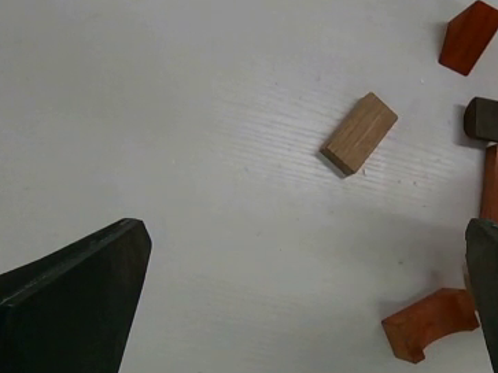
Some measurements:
(1) Which side of the gripper, left or right, faces toward the small reddish block seen at (x=475, y=26) in the camera image?
Solution: right
(2) In the camera image, if the gripper moves a little to the right, is it moving away from or toward the dark cube seen at (x=483, y=114)?
Solution: toward
